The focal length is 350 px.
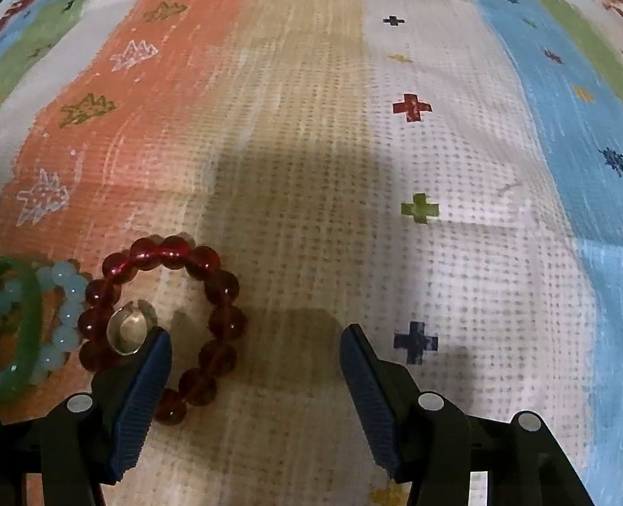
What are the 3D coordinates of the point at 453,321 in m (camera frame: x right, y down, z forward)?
(0.054, 0.025, 0.123)

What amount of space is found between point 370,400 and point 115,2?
39.8 cm

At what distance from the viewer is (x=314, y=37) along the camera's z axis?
0.205m

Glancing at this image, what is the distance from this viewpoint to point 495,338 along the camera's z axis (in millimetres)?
119

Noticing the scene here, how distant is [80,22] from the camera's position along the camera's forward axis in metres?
0.240

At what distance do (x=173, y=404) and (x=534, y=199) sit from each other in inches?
7.04

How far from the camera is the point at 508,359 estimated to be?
115mm

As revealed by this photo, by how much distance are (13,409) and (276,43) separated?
25.5 cm

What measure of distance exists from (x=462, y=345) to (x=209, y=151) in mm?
139

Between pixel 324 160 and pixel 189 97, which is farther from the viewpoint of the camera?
pixel 189 97

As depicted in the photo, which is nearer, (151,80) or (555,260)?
(555,260)

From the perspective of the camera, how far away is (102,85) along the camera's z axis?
0.188 m

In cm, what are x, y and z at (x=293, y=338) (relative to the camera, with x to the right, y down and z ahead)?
(-0.6, 3.0, 12.2)

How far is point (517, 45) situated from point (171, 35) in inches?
10.68

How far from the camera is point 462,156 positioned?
0.512 ft

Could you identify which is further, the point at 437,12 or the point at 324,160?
the point at 437,12

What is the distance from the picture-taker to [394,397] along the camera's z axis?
0.082 meters

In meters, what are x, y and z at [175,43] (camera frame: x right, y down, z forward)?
(-0.092, -0.151, 0.207)

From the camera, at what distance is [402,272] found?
13.2 centimetres

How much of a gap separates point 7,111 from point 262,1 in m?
0.227

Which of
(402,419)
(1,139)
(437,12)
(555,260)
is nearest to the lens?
(402,419)

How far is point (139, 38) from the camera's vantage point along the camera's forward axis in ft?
0.703

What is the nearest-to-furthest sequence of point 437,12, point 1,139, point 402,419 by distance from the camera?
point 402,419 < point 1,139 < point 437,12
